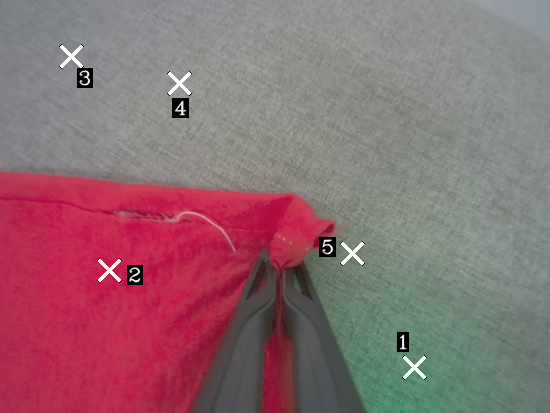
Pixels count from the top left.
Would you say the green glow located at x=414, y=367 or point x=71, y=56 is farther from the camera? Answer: point x=71, y=56
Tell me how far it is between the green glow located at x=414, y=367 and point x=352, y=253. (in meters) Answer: 0.045
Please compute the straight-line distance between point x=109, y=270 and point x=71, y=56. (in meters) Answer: 0.101
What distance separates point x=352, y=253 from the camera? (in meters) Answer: 0.107
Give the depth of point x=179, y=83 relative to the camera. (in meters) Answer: 0.124
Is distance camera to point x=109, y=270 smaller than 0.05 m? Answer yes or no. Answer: no
